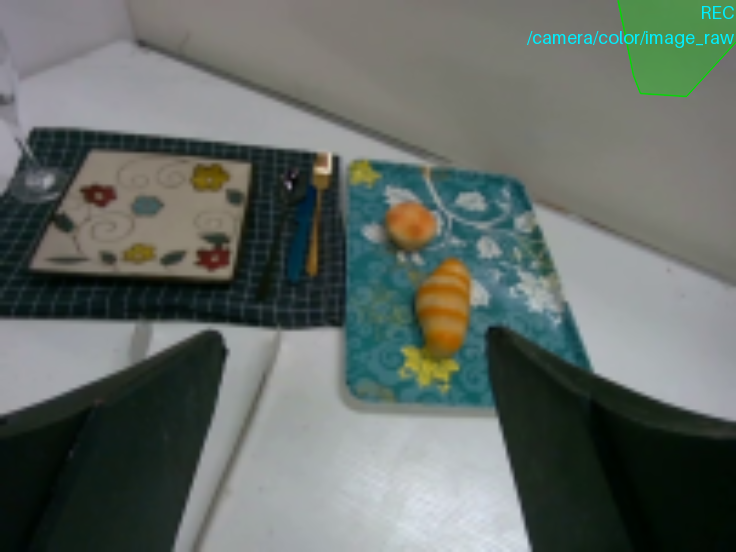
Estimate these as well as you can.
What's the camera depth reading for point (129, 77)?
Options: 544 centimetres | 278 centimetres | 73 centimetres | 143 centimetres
73 centimetres
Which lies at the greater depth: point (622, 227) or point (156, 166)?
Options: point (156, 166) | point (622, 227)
point (622, 227)
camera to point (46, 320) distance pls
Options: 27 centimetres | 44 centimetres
44 centimetres
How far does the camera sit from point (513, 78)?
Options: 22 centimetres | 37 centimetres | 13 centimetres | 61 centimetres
61 centimetres
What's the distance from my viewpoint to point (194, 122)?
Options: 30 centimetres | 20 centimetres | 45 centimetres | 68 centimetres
68 centimetres
